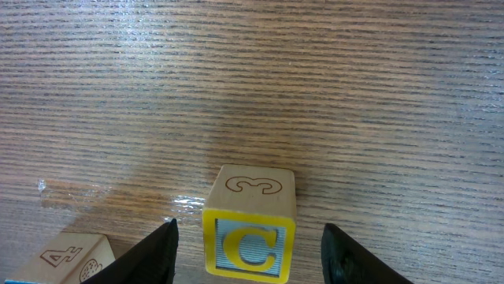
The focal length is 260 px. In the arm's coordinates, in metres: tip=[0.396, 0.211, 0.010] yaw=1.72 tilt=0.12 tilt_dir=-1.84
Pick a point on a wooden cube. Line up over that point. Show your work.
Wooden cube: pixel (249, 209)
Where the gripper would land: (249, 235)
Offset right in the picture: about 0.002 m
Offset up in the picture: about 0.017 m
Picture right, in the arm's axes = (cos(yaw), sin(yaw)) = (cos(1.72), sin(1.72)) = (-0.149, 0.989)
Picture up, in the arm's axes = (-sin(yaw), cos(yaw)) = (-0.989, -0.149)
Move = offset right * picture right + offset up * picture up = 0.002 * (-0.149, 0.989) + 0.017 * (-0.989, -0.149) = (-0.017, -0.001) m
New position = tip + move = (0.396, 0.211) + (-0.017, -0.001) = (0.379, 0.210) m
Length of the move = sqrt((-0.017)^2 + (-0.001)^2) = 0.017 m
Lined up already (within 0.02 m)? 0.017 < 0.02, so yes
